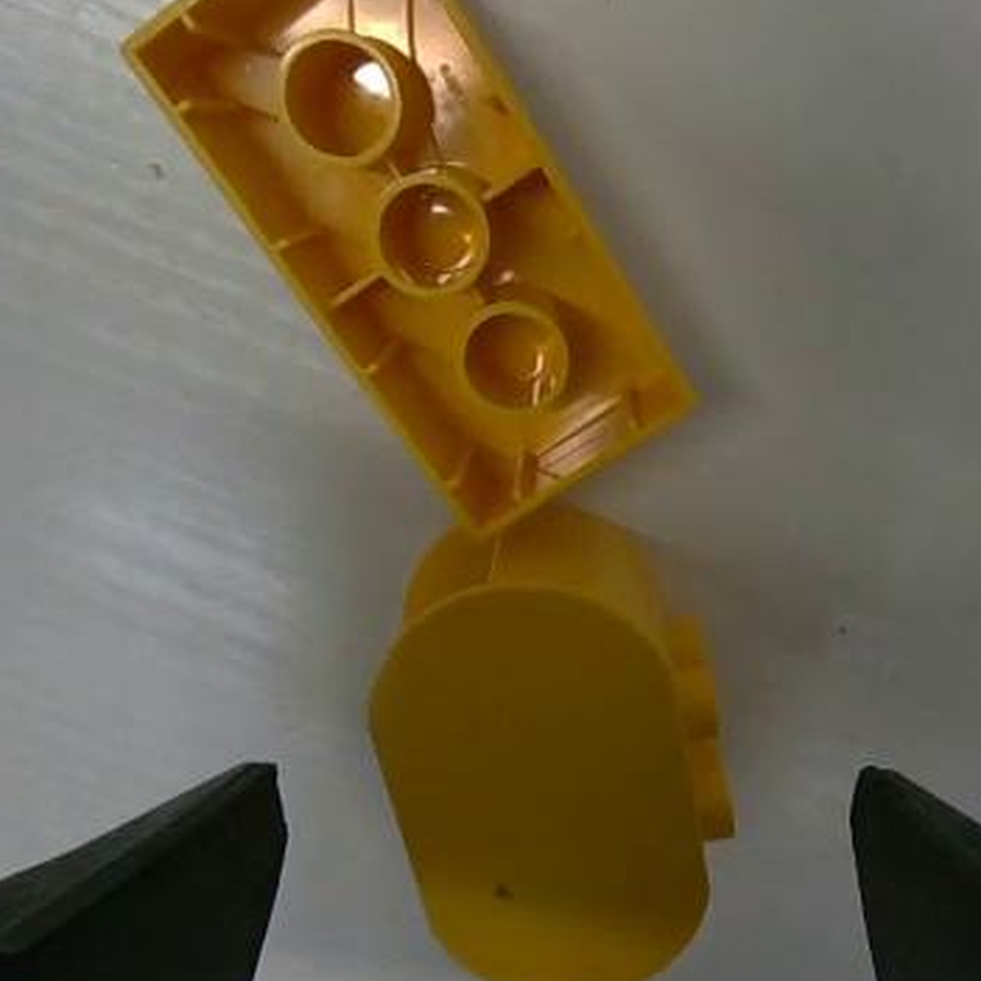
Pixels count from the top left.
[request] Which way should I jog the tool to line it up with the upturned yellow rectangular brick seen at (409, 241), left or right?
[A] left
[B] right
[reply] [A]
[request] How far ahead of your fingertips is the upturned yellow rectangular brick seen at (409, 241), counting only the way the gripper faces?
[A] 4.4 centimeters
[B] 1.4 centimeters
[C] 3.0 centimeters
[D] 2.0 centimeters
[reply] [C]
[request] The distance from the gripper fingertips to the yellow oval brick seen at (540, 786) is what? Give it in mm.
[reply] 14 millimeters
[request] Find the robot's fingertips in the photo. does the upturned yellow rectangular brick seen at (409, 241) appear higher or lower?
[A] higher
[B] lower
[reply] [A]
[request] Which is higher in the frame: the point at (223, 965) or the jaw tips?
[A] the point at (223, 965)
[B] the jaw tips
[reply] [B]
